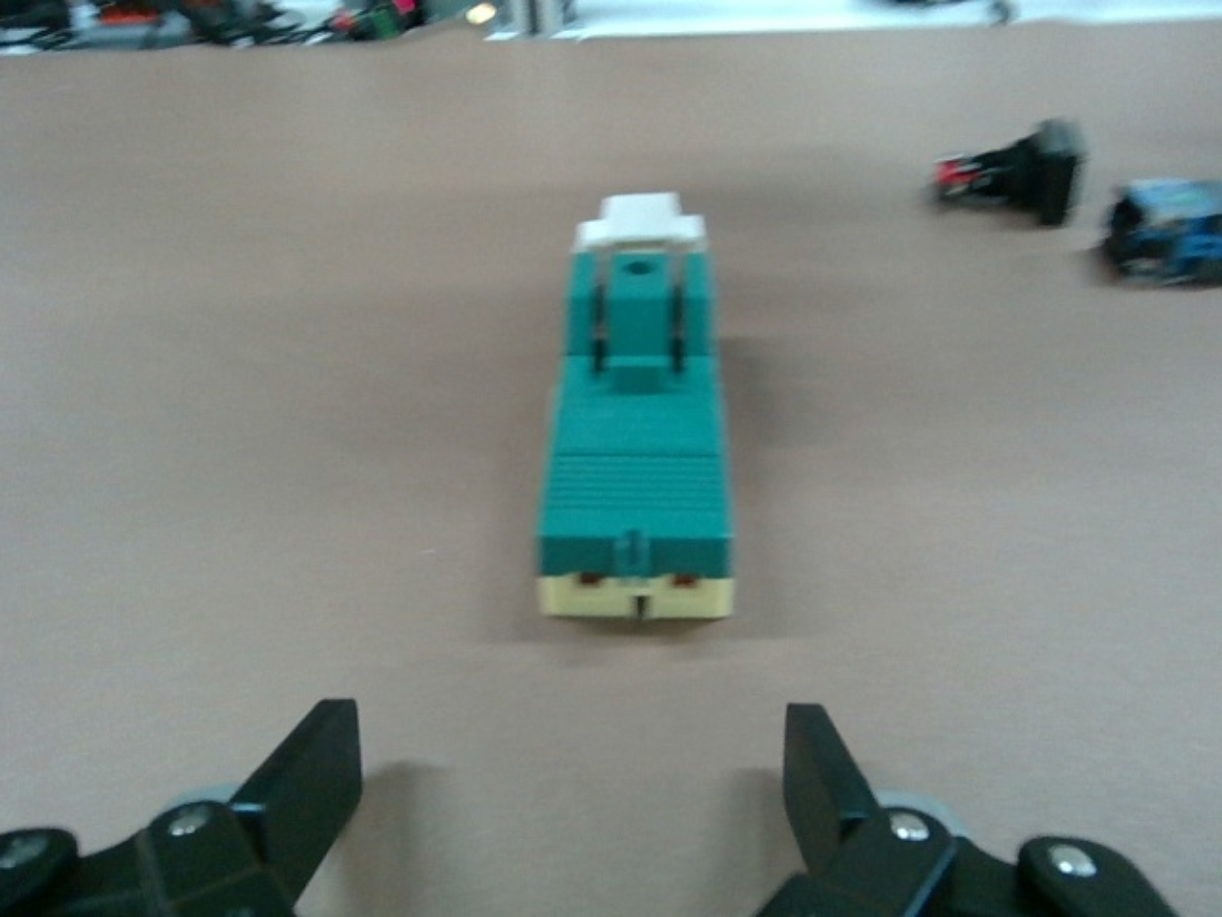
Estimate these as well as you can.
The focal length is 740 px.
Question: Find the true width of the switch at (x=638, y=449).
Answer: 44 mm

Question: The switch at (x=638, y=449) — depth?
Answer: 180 mm

